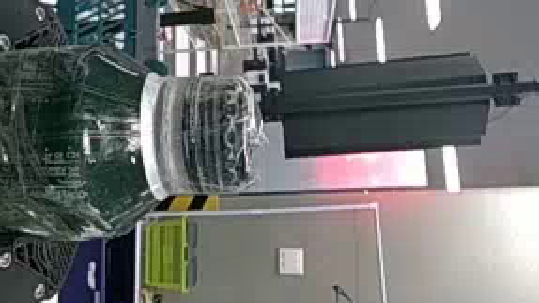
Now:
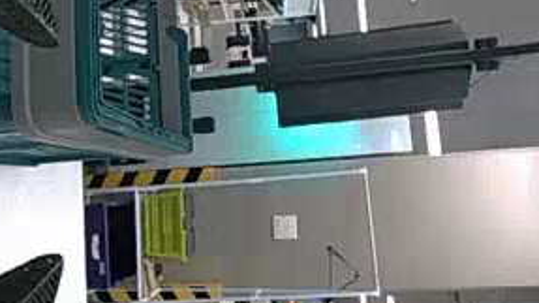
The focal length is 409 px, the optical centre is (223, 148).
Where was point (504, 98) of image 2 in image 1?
[526, 134]
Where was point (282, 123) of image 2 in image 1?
[289, 154]
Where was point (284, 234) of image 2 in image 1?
[290, 269]
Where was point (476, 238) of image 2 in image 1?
[495, 282]
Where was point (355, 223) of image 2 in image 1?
[366, 260]
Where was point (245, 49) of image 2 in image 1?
[261, 73]
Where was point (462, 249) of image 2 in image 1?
[481, 294]
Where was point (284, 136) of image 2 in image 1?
[293, 166]
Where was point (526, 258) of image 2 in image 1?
out of view
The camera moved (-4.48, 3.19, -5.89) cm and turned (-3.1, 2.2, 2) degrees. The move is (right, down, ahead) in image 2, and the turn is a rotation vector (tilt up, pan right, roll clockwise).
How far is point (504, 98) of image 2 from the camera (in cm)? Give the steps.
Same point in image 1: (526, 134)
Lens distortion: small
Without the rotation = (526, 134) rotated by (3.1, -2.2, -2) degrees = (502, 102)
Shift in y = 102 - 98 = 4 px, too small to triangulate
Estimated depth: about 266.4 cm
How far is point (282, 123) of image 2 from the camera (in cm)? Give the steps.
Same point in image 1: (289, 154)
Lens distortion: small
Without the rotation = (289, 154) rotated by (3.1, -2.2, -2) degrees = (273, 130)
Shift in x = 273 - 282 = -9 px, too small to triangulate
Estimated depth: about 161.8 cm
